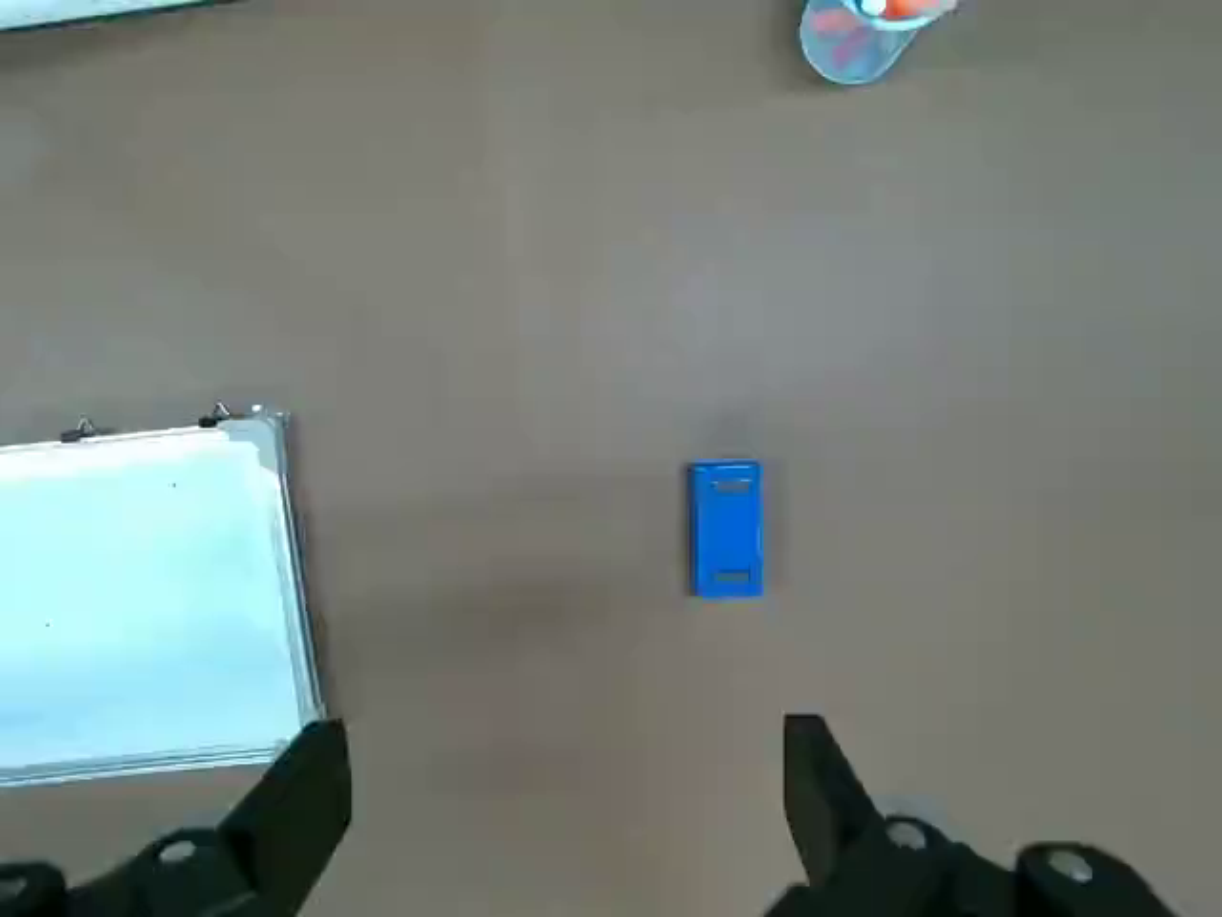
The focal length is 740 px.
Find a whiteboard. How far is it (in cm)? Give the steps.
Position in the image: (159, 650)
Edge pixels: (133, 434), (163, 769)
Apparent size = √((163 − 133)² + (769 − 434)²) = 336 px
Physical size ≈ 29.4 cm
Depth = focal length × physical size / apparent size = 740 × 29.4 / 336 = 64.8 cm
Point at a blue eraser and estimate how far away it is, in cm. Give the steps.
Position in the image: (722, 488)
Edge pixels: (724, 461), (727, 596)
Apparent size = √((727 − 724)² + (596 − 461)²) = 135 px
Physical size ≈ 10.9 cm
Depth = focal length × physical size / apparent size = 740 × 10.9 / 135 = 59.7 cm
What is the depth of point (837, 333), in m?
0.595
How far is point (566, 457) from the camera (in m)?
0.611
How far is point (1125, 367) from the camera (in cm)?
59.1
